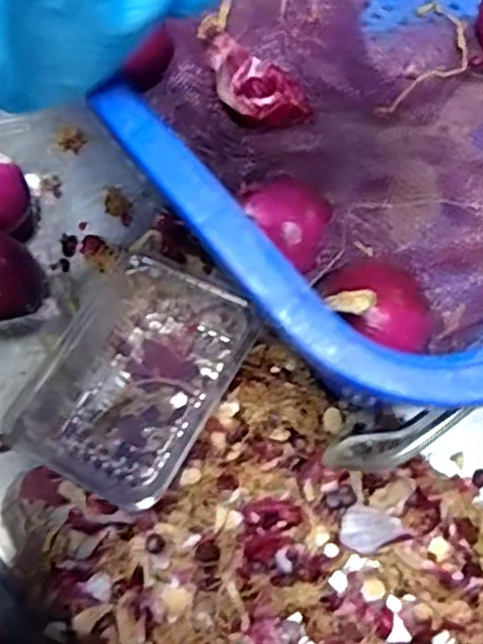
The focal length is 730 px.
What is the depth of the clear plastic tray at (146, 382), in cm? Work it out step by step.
Endpoints: (192, 275), (70, 480)
True span ≈ 18.4 cm
Apparent span = √((192 - 70)² + (480 - 275)²) = 239 px
Depth = focal length × true span / apparent span = 730 × 18.4 / 239 = 56.2 cm
